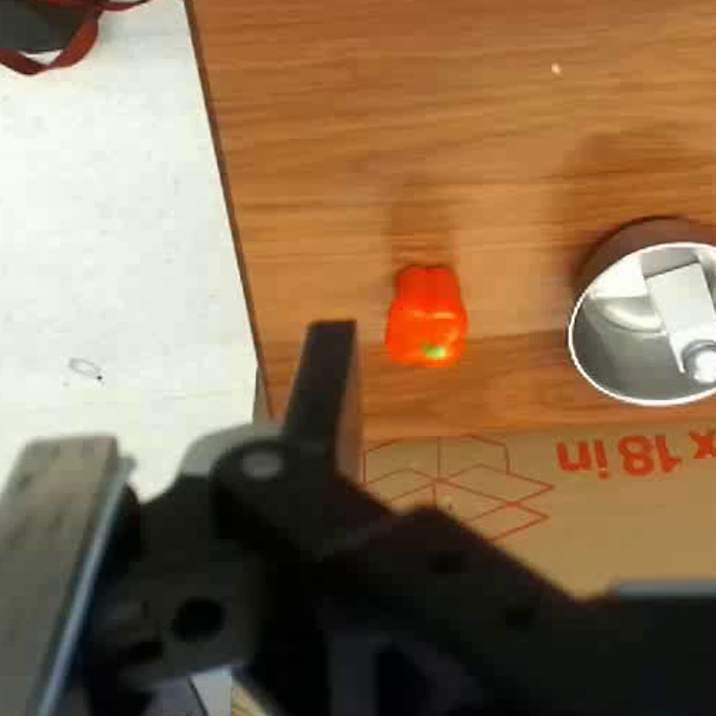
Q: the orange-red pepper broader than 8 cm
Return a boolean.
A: False
